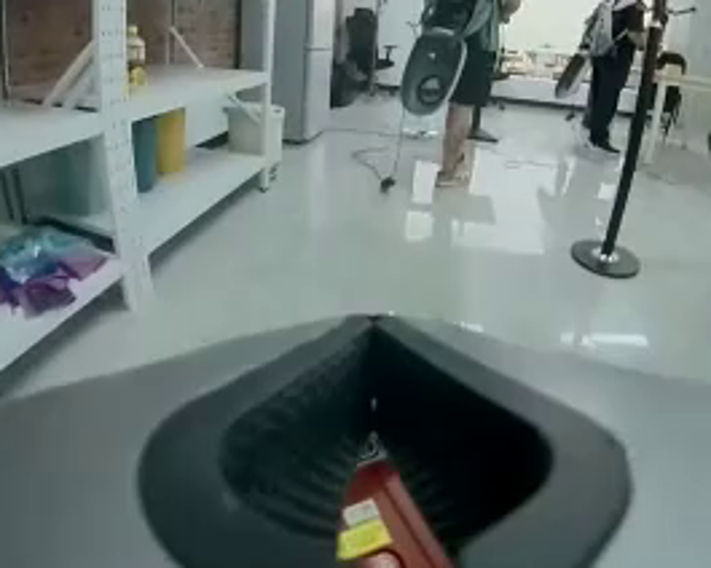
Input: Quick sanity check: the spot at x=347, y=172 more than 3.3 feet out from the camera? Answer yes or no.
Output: yes
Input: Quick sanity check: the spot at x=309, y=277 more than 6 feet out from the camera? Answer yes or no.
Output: no
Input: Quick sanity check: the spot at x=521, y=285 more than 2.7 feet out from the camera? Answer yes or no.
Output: yes
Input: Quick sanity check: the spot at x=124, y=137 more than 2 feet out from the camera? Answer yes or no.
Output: yes
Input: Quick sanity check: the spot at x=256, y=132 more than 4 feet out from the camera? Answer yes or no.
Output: yes
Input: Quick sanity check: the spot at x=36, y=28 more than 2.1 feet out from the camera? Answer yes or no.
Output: yes
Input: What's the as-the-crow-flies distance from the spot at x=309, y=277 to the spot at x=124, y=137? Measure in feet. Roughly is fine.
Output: 2 feet
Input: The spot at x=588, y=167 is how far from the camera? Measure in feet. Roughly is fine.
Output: 8 feet
